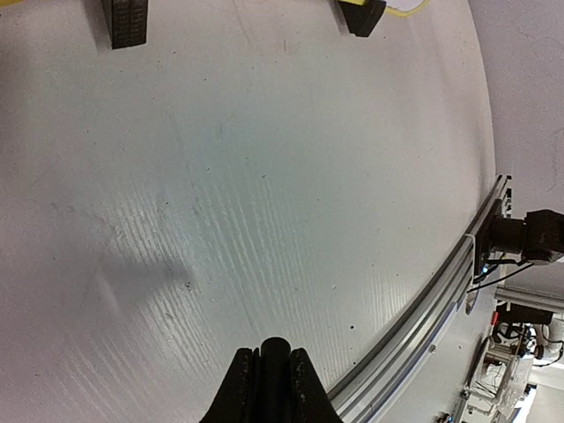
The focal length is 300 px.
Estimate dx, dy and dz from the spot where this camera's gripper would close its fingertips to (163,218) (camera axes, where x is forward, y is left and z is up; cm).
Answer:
(2.9, 4.8, 4.6)

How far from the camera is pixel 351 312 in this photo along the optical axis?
0.699 feet

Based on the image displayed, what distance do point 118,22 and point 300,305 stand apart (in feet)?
0.567

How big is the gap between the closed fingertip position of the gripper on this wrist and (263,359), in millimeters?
13

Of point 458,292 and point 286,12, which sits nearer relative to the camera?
point 286,12

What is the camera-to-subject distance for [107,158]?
10.6 cm

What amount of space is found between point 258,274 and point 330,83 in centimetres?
12.6

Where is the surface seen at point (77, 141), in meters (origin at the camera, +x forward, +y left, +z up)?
(0.098, 0.076, 0.025)

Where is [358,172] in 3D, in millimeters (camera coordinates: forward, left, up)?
(202, -58, 24)

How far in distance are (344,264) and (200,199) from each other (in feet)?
0.376

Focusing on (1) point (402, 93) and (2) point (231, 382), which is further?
(1) point (402, 93)

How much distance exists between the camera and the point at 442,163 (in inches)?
12.00

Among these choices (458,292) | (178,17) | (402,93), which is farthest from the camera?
(458,292)

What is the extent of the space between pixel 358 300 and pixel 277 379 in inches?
6.26

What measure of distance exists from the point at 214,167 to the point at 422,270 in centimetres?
25.8

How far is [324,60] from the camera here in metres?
0.175

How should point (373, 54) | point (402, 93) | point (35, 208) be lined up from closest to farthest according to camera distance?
point (35, 208)
point (373, 54)
point (402, 93)

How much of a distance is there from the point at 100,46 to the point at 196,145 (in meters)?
0.063

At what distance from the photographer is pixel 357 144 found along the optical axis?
0.200 m

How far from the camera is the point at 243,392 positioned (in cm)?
6.3

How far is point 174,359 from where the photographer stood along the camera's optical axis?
5.07 inches

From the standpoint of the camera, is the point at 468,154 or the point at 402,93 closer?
the point at 402,93

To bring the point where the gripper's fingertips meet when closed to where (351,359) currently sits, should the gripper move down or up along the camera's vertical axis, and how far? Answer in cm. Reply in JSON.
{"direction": "down", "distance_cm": 7.5}

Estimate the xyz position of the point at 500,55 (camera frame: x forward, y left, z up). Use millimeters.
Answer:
(446, -468, 314)

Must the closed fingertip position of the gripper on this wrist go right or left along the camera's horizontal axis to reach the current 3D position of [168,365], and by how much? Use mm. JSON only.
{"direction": "left", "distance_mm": 52}

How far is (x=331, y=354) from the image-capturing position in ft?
0.669

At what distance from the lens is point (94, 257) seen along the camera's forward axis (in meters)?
0.105
